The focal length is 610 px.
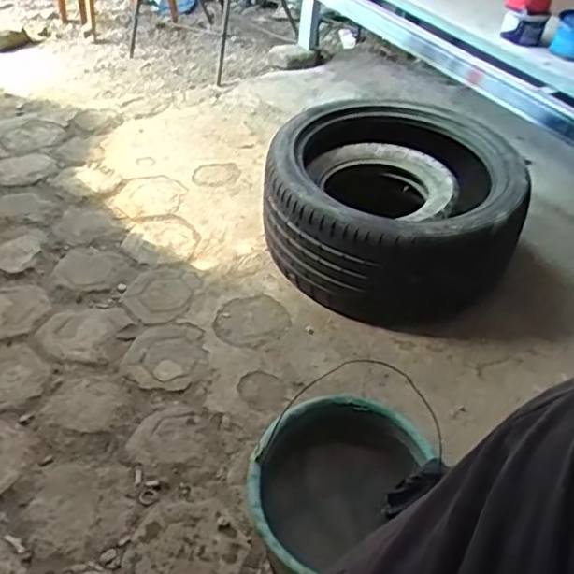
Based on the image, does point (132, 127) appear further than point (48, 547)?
Yes

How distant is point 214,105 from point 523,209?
1.20 m

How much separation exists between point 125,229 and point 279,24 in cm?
130.8

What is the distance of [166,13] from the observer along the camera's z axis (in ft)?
8.78

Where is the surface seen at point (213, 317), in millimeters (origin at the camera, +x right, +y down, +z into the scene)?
(-164, 68, 1361)

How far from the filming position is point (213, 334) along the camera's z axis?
1327 mm

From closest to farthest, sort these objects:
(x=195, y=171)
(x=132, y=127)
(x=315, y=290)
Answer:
(x=315, y=290) < (x=195, y=171) < (x=132, y=127)

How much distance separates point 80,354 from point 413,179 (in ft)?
2.88

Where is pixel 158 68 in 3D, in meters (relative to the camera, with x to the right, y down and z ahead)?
(-0.502, -0.852, 2.373)

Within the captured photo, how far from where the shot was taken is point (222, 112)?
2.00m

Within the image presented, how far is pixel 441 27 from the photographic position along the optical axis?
1669 mm

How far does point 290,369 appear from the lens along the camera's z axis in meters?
1.27

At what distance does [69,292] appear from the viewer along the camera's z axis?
4.646 feet

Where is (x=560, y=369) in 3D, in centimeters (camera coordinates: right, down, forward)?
(57.5, 17.4, 128.0)

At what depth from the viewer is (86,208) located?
1.64 m

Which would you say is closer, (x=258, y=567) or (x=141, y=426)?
(x=258, y=567)

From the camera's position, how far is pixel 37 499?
3.448 ft

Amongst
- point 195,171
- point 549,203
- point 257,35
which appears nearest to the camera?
point 549,203

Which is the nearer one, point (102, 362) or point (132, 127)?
point (102, 362)

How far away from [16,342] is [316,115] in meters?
0.87

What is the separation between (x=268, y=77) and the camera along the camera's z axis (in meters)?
2.17

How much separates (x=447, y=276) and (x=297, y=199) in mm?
355

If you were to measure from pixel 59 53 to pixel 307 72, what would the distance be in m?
1.07
